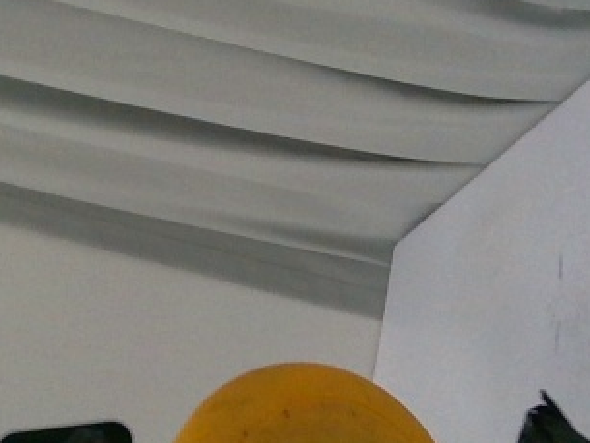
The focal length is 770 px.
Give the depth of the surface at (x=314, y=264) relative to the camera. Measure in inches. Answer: 37.0
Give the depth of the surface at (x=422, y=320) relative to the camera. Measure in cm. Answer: 79.2
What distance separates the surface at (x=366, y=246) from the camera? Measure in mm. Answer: 941
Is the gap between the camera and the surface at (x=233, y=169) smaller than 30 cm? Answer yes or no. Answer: no
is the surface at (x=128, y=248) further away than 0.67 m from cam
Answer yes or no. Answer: yes
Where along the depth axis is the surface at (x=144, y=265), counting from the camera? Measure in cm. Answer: 88.9
